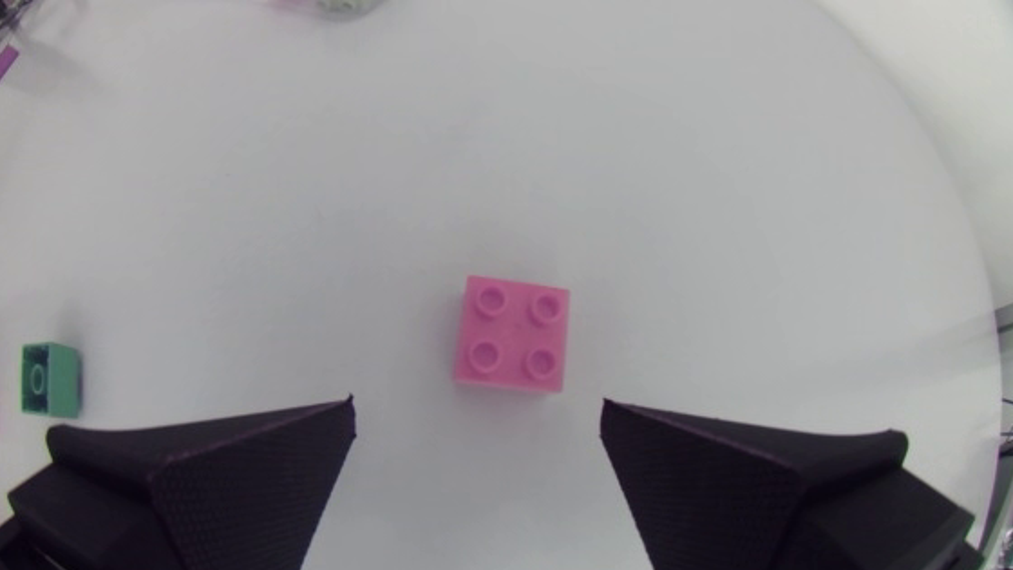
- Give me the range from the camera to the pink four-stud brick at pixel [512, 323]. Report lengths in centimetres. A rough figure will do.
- It's roughly 12 centimetres from the lens.
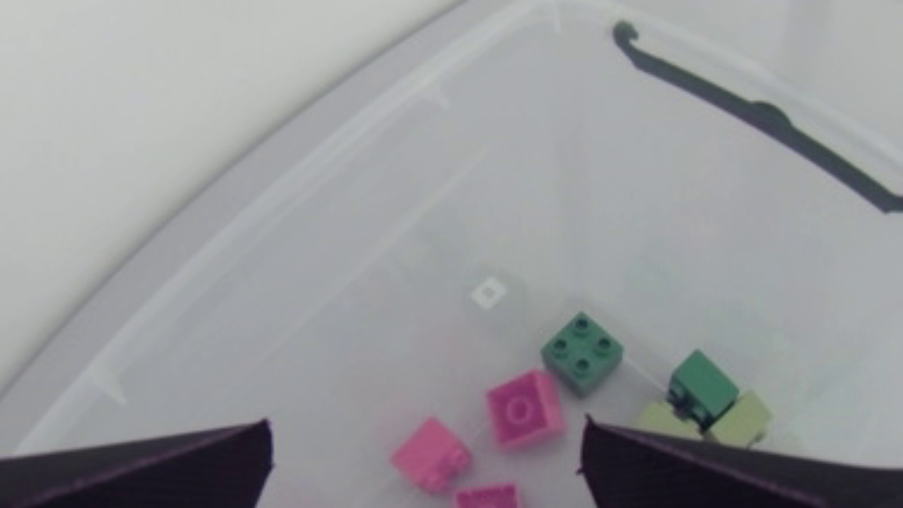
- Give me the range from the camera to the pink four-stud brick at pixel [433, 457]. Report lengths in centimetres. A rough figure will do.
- It's roughly 25 centimetres from the lens.
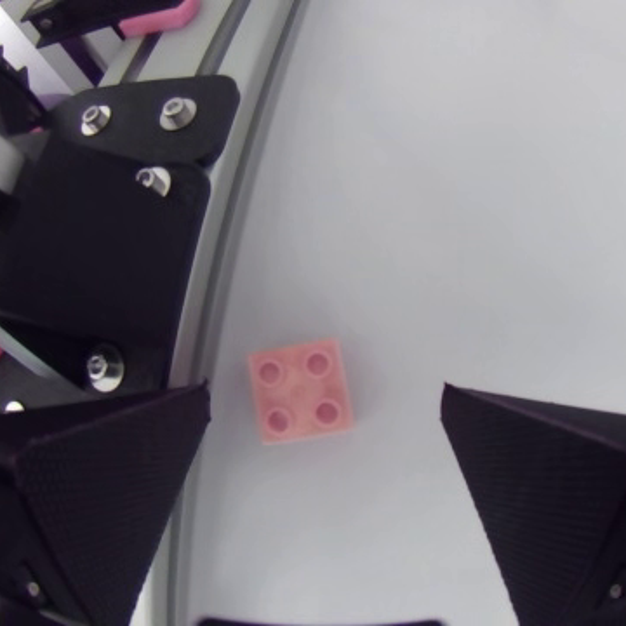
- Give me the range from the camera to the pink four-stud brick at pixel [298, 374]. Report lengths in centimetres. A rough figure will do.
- It's roughly 13 centimetres from the lens.
